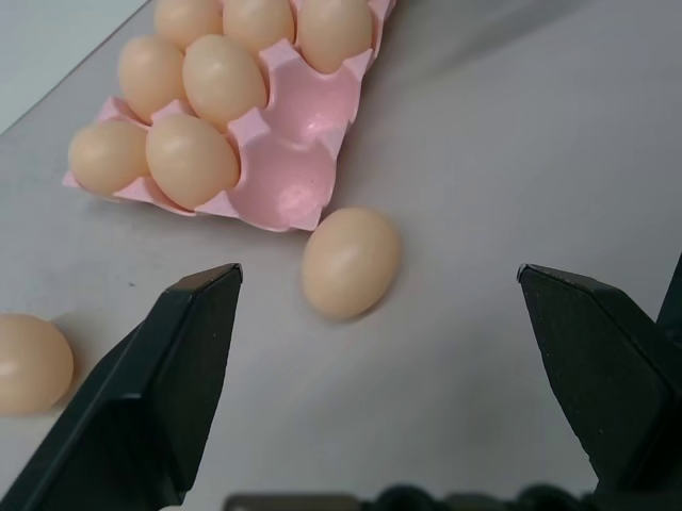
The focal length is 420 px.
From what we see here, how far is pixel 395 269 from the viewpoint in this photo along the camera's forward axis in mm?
167

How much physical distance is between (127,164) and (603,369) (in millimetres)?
195

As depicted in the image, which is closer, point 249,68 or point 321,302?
point 321,302

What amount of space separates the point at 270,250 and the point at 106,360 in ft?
0.45

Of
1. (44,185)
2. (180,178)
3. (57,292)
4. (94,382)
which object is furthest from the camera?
(44,185)

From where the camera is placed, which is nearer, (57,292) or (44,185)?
(57,292)

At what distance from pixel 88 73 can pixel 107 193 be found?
0.14m

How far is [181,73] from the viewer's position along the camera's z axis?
20.7 centimetres

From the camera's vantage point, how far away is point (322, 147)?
184 millimetres

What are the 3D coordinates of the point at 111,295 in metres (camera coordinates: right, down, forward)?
(-0.111, 0.018, 0.201)

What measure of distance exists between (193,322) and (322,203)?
0.12 meters

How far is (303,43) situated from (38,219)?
17.3 centimetres

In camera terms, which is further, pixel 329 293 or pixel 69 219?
pixel 69 219

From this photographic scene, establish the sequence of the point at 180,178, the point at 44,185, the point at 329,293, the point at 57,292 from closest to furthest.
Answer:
the point at 329,293 → the point at 180,178 → the point at 57,292 → the point at 44,185

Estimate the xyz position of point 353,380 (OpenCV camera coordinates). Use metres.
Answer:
(0.005, 0.048, 0.164)

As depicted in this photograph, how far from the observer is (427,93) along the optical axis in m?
0.23

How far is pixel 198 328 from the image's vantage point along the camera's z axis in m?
0.07

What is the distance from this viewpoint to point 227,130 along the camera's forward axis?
0.19 m

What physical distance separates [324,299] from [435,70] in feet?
0.50

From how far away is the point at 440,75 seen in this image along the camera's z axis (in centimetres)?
23.1

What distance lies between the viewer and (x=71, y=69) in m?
0.29

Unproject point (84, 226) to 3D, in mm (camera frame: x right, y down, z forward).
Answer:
(-137, -17, 222)

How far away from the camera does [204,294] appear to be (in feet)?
0.25
